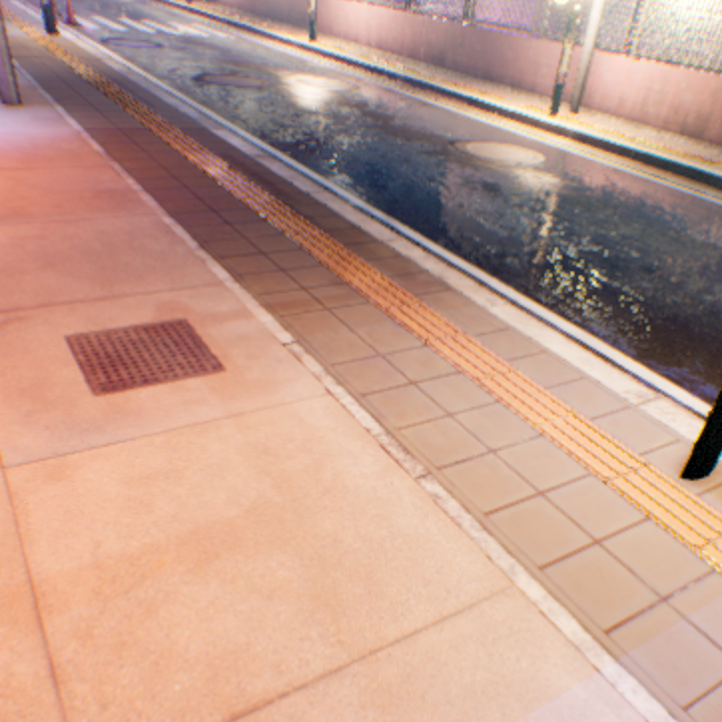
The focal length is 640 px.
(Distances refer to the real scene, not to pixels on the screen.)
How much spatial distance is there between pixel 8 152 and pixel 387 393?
540 cm

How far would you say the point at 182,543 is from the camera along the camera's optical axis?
7.76ft

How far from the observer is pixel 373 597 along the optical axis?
2.18 metres

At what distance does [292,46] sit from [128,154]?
47.7 ft

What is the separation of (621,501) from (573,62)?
43.6 ft

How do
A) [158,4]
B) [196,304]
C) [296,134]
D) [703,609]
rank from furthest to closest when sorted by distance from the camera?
[158,4], [296,134], [196,304], [703,609]

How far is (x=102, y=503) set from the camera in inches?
99.7

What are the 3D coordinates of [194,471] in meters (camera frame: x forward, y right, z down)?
(2.74, -0.71, 0.49)

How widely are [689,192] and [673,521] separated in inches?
318

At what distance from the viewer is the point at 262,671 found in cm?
190

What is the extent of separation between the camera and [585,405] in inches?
136

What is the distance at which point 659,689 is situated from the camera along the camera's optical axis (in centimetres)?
190

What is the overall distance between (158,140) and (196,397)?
5549mm

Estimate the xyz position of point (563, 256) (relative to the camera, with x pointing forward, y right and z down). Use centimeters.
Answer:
(635, 200, -98)

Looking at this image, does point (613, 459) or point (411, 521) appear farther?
point (613, 459)

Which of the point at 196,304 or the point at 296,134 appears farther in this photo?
the point at 296,134

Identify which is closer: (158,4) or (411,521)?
(411,521)

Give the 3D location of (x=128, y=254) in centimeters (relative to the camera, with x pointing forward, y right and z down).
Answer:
(484, -163, -71)

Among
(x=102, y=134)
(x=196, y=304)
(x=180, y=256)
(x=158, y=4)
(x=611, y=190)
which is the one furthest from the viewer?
(x=158, y=4)

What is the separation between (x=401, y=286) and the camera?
4.75 meters

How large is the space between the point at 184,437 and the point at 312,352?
3.44 ft

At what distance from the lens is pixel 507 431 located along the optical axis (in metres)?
3.18

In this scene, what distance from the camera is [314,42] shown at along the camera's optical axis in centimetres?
1996
